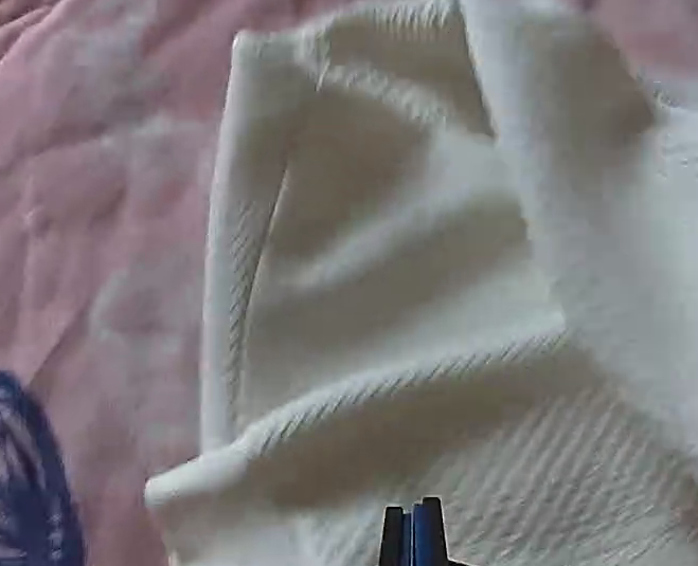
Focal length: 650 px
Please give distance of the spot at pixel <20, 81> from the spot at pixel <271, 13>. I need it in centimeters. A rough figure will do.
16 cm
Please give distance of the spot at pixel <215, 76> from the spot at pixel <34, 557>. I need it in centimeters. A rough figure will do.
27 cm
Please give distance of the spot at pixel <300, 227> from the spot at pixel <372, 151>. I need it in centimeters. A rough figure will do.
4 cm
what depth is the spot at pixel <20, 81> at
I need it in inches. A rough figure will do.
14 in
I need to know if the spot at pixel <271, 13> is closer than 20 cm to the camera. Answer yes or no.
no
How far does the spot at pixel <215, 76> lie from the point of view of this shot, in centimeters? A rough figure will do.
36 cm
